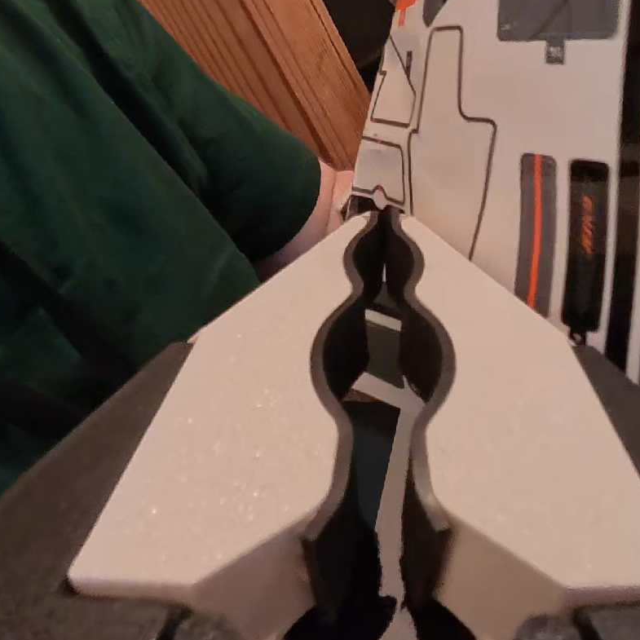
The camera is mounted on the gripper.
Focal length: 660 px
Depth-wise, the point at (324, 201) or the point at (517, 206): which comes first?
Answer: point at (517, 206)
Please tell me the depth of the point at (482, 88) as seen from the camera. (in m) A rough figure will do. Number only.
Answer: 0.13
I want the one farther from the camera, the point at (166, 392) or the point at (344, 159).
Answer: point at (344, 159)
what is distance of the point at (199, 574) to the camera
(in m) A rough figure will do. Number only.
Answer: 0.07
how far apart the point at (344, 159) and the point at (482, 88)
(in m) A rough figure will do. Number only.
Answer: 0.63
